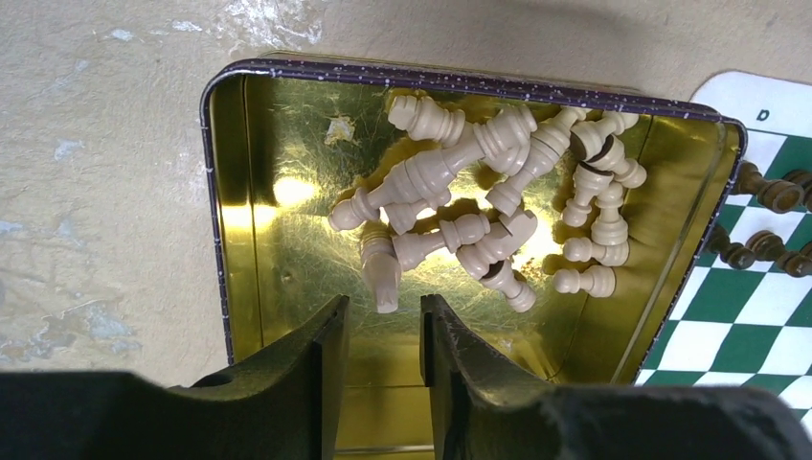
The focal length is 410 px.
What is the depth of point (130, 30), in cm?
14.3
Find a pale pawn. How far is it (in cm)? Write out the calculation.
Position in the image: (461, 232)
Edges: (396, 255), (488, 223)
Apparent size = √((488 − 396)² + (255 − 223)²) = 97 px
True size ≈ 4.2 cm
Distance = focal length × true size ÷ apparent size = 410 × 4.2 ÷ 97 = 17.8 cm
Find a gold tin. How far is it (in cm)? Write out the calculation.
Position in the image: (300, 136)
Edges: (216, 245), (679, 291)
Apparent size = √((679 − 216)² + (291 − 245)²) = 465 px
True size ≈ 16.9 cm
Distance = focal length × true size ÷ apparent size = 410 × 16.9 ÷ 465 = 14.9 cm
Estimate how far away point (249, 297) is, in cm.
17.1
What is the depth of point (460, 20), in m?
0.153
